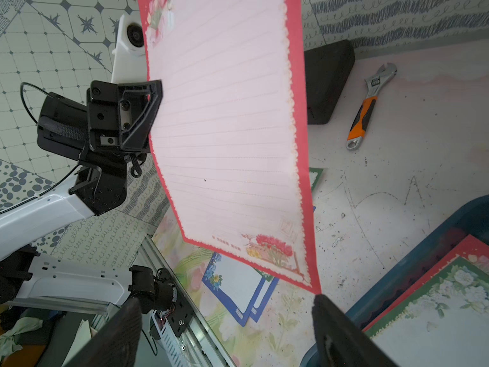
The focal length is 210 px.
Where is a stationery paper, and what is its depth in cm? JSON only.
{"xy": [231, 279], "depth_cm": 50.4}
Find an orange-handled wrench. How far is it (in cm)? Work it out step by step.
Location: (376, 81)
Edges: (346, 144), (386, 65)
Apparent size = √((386 − 346)² + (144 − 65)²) = 89 px
Physical size ≈ 18.3 cm
Distance = focal length × physical size ÷ apparent size = 210 × 18.3 ÷ 89 = 43.2 cm
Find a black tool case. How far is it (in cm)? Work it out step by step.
Location: (329, 60)
Edges: (328, 44), (332, 112)
Apparent size = √((332 − 328)² + (112 − 44)²) = 68 px
Physical size ≈ 16.1 cm
Distance = focal length × physical size ÷ apparent size = 210 × 16.1 ÷ 68 = 49.7 cm
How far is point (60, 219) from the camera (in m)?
0.33
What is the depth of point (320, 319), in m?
0.09
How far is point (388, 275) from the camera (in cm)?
27.1
